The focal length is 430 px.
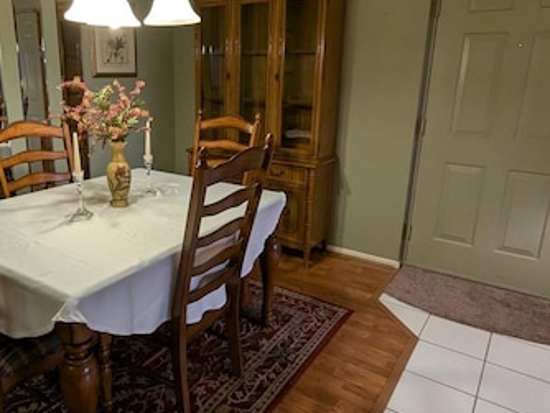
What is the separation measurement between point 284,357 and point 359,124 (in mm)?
1690

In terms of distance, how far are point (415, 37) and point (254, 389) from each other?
7.38ft

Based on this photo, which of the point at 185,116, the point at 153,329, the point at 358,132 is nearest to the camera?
the point at 153,329

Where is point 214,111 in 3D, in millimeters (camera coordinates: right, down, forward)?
(-480, -735, 3245)

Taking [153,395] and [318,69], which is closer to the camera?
[153,395]

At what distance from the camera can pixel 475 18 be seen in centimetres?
268

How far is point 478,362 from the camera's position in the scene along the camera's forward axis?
89.2 inches

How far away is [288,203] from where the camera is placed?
3067 mm

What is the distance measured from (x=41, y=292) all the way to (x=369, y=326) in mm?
1810

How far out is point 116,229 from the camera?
153 centimetres

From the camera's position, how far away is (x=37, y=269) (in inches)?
47.1

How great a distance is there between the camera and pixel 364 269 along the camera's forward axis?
125 inches

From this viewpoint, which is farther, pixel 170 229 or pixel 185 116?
pixel 185 116

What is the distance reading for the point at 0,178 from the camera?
189 cm

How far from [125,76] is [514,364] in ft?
9.83

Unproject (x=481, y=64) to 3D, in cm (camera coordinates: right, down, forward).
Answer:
(119, -85, 273)

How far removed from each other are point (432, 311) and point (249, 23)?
7.04ft

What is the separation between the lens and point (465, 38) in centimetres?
272

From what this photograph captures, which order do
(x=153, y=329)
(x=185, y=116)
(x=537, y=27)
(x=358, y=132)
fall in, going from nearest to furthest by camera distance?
(x=153, y=329) < (x=537, y=27) < (x=358, y=132) < (x=185, y=116)

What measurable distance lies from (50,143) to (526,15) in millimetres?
2865

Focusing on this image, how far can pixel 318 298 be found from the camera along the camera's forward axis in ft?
8.87

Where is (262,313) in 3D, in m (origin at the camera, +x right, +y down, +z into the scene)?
(-0.09, 0.56, 2.33)

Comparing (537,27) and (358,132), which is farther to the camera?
(358,132)
